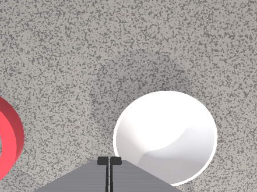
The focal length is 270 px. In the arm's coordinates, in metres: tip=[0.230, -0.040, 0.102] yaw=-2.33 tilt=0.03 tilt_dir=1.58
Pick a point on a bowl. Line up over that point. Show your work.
Bowl: pixel (167, 136)
Going straight down, the gripper lands at: (113, 84)
Gap right in the picture ≈ 0.059 m
Gap up in the picture ≈ -0.056 m
Picture right, in the arm's axes = (cos(yaw), sin(yaw)) = (cos(-2.33), sin(-2.33)) = (-0.688, -0.725)
Picture up, in the arm's axes = (-sin(yaw), cos(yaw)) = (0.725, -0.688)
Move = gap right · picture right + gap up · picture up = 0.059 · (-0.688, -0.725) + (-0.056) · (0.725, -0.688) = (-0.081, -0.004) m
Goal = tip + move = (0.230, -0.040) + (-0.081, -0.004) = (0.149, -0.044) m
Distance to move = √((-0.081)² + (-0.004)²) = 0.081 m
Lined up before the move (within 0.02 m)? 0.081 ≥ 0.02, so no
